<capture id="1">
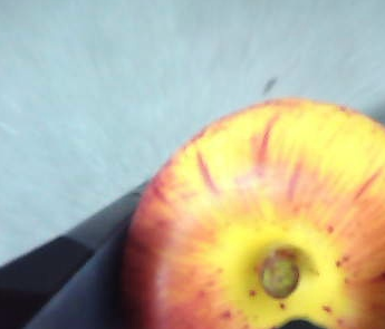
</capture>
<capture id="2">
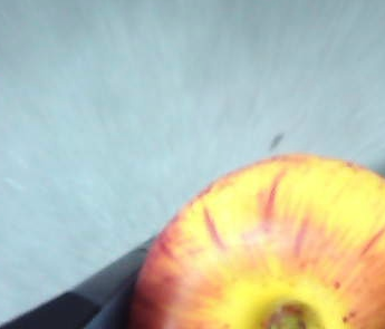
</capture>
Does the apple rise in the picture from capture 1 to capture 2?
no
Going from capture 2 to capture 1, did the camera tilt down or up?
down
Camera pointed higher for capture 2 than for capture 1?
yes
